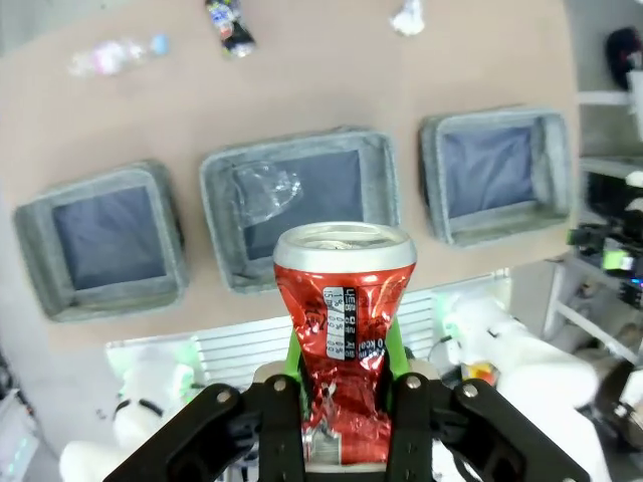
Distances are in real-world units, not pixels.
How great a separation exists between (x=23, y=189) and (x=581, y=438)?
3.733ft

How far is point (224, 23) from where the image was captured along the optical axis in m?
0.456

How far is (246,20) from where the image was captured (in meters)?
0.495

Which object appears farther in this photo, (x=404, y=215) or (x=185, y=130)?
(x=404, y=215)

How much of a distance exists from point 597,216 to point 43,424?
11.407 feet

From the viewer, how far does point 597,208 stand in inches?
58.05

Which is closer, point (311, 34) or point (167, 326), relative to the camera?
point (311, 34)

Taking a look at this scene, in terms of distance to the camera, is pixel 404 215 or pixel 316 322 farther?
pixel 404 215

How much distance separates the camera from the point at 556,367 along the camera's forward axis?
58.1cm

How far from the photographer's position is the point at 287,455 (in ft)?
0.268

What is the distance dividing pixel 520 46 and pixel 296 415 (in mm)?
765

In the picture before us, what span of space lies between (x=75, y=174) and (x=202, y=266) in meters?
0.284

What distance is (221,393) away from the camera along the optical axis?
0.099 m

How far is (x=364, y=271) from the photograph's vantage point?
0.106m

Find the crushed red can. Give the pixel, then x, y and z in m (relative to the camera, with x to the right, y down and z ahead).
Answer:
(344, 321), at (0.006, 0.023, 0.111)

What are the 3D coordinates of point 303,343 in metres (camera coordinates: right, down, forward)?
(-0.007, 0.032, 0.117)

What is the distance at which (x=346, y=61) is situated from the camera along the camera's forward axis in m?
0.543

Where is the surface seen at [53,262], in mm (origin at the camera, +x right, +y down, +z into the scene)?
(-499, 31, 537)
